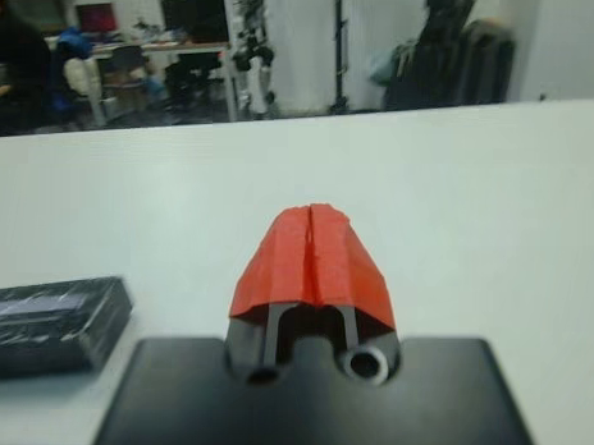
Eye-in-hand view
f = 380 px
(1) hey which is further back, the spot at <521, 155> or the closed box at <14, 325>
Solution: spot at <521, 155>
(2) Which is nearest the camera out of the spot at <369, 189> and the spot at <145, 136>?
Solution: spot at <369, 189>
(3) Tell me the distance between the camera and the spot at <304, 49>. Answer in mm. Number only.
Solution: 3395
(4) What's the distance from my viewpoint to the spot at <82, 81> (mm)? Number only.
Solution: 3056
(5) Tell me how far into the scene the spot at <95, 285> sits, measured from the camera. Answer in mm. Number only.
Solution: 237
